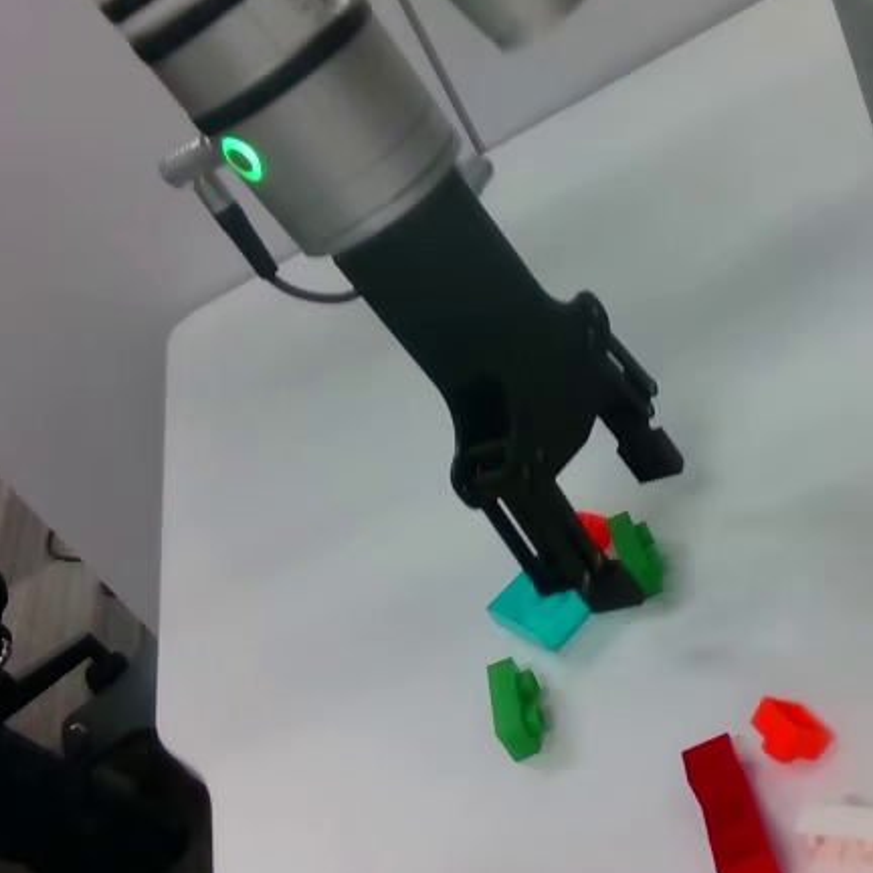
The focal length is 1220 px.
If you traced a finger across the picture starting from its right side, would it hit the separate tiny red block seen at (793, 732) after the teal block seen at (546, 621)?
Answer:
No
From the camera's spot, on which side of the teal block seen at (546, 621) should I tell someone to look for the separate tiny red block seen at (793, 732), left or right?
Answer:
Right
